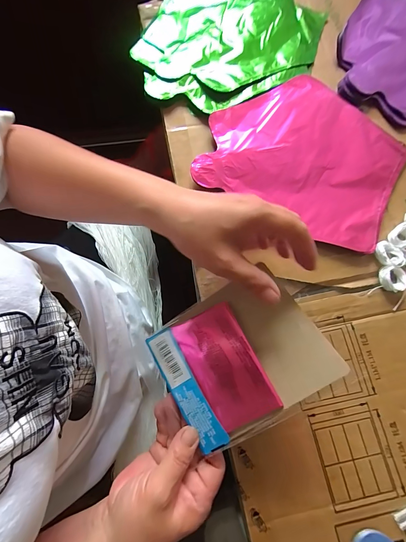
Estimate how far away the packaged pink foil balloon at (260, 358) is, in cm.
23.8
